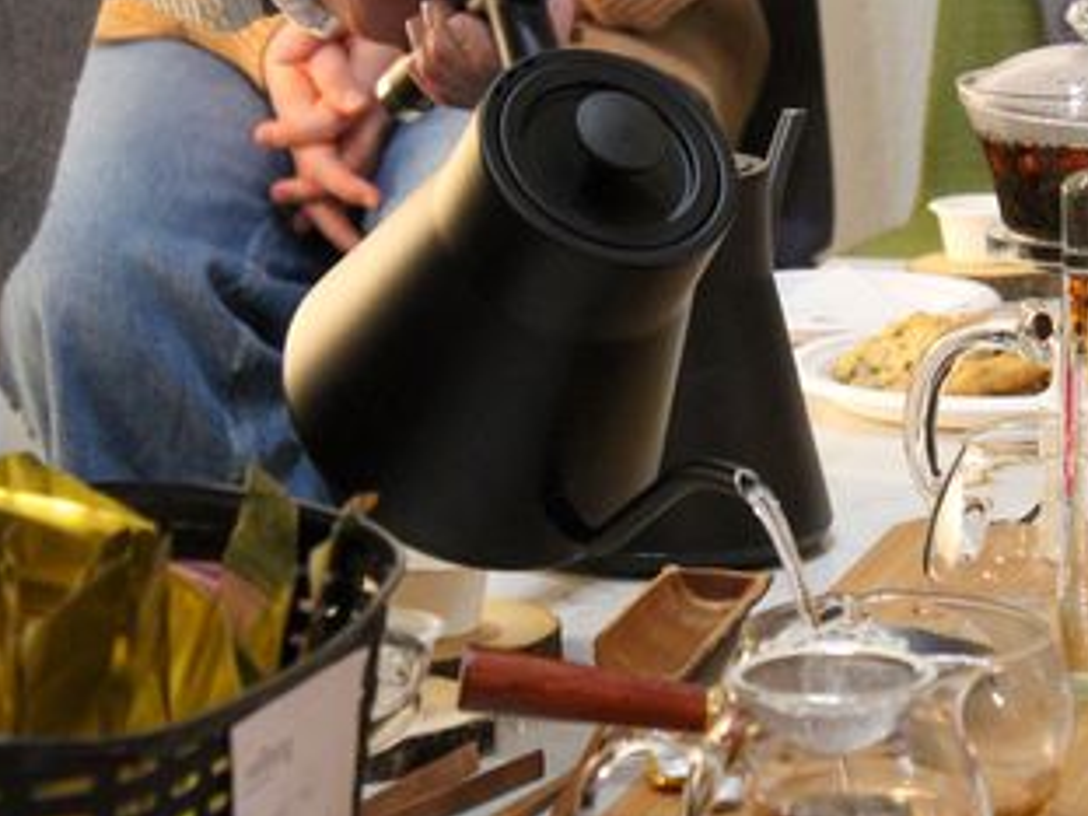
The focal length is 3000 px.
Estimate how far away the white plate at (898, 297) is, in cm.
205.1
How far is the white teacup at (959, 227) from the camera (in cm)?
224.2
